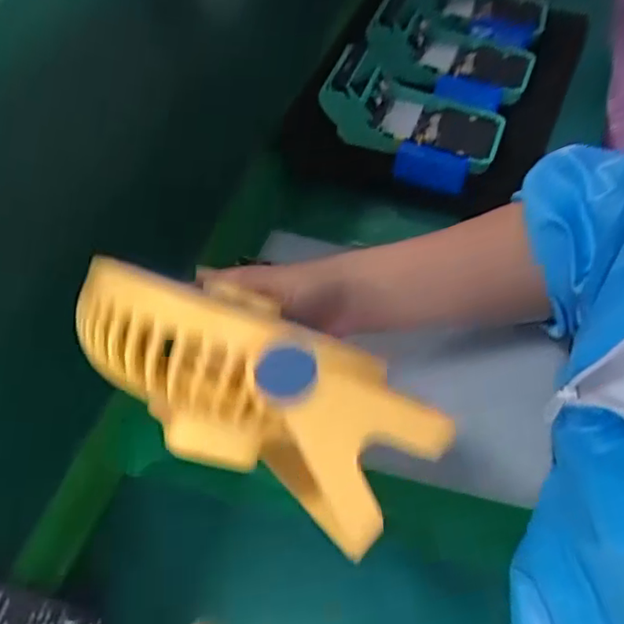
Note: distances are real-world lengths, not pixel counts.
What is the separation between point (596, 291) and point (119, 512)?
14.14 inches

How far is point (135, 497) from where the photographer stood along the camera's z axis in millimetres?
442

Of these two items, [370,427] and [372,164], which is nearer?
[370,427]

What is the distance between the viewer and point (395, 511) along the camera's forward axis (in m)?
0.408

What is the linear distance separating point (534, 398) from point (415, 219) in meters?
0.213

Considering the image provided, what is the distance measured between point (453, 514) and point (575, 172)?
0.786 ft

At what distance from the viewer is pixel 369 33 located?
622mm

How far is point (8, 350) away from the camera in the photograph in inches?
28.61

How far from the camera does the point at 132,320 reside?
240 millimetres

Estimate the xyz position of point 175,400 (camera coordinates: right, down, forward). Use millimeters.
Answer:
(-54, 35, 243)

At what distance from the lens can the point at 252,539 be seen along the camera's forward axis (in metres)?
0.462

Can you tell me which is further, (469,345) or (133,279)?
(469,345)

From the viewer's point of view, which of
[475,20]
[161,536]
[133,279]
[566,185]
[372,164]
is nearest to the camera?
[133,279]

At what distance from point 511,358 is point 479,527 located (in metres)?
0.136

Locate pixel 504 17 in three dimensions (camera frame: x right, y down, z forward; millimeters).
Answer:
(214, -328, 683)

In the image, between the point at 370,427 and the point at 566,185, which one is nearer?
the point at 370,427

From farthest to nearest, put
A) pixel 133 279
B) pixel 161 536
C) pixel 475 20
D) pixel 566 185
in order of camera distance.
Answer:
pixel 475 20 > pixel 161 536 > pixel 566 185 > pixel 133 279

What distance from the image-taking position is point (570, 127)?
65.4 cm

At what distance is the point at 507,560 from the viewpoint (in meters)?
0.390

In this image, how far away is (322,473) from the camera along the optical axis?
0.837 feet

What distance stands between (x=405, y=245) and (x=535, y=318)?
119 millimetres

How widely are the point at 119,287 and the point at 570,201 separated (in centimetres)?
29.2

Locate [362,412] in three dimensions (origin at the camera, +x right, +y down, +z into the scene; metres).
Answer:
(0.021, 0.042, 0.256)
